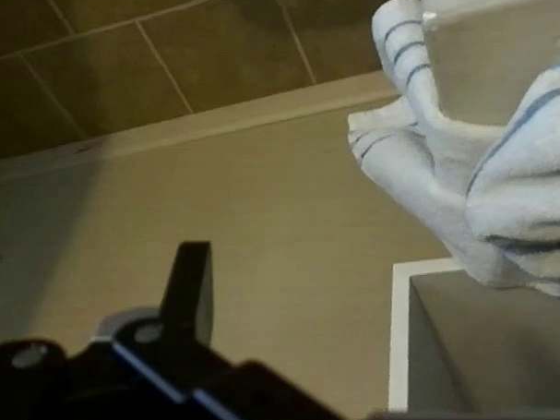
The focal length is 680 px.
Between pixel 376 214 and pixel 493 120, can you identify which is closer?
pixel 493 120

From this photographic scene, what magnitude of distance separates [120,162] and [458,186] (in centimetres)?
119.4

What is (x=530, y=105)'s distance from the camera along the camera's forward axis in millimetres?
379

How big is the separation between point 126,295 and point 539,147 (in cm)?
103.7

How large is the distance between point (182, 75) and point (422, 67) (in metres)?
1.07

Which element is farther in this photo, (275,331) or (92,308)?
(92,308)

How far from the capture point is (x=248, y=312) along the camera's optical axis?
1145mm

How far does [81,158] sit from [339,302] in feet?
2.74

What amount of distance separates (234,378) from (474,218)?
0.33 m

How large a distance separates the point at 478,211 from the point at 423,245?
679 mm

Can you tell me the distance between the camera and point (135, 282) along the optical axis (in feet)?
4.26

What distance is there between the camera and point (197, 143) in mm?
1479

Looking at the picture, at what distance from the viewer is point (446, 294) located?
53.9 cm

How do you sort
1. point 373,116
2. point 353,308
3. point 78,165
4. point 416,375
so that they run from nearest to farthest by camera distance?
point 416,375 < point 373,116 < point 353,308 < point 78,165

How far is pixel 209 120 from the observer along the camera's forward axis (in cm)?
149.8

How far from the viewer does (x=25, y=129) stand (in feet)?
5.39

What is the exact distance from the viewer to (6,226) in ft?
5.13

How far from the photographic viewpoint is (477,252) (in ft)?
1.51

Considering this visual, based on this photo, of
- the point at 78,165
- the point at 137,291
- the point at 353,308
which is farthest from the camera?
the point at 78,165

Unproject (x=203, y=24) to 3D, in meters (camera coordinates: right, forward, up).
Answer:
(-0.155, 1.351, 0.376)

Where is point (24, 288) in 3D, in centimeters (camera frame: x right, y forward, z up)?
(-53.3, 141.0, -16.3)

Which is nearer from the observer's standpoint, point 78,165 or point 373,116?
point 373,116

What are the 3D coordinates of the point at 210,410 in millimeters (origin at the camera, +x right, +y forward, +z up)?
(-9, 91, -27)
